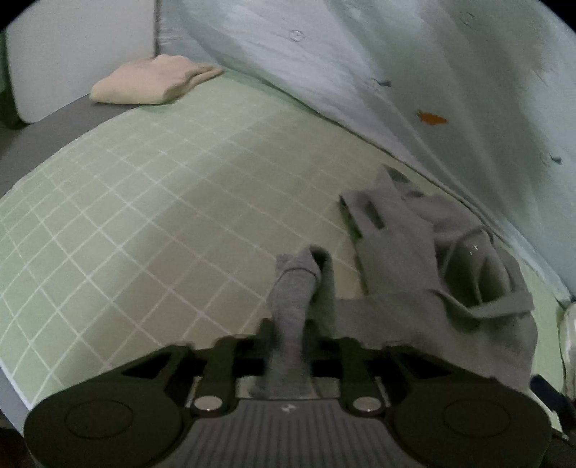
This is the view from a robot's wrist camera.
Now find how far the spot at pixel (77, 123) is from the spot at pixel (253, 95). Answer in cm. Return JSON.
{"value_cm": 35.3}
Determine whether the spot at pixel (253, 95) or the spot at pixel (77, 123) is closer to the camera. Return JSON.
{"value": "spot at pixel (77, 123)"}
Hey, which is nearer the camera, the spot at pixel (489, 244) or the spot at pixel (428, 138)? Return JSON.
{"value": "spot at pixel (489, 244)"}
Give me the range from the camera to the spot at pixel (422, 106). Answer in cm. Return JSON.
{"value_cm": 40.8}
Is the spot at pixel (269, 219) nearer than 55 cm to the camera or not? Return JSON.
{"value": true}
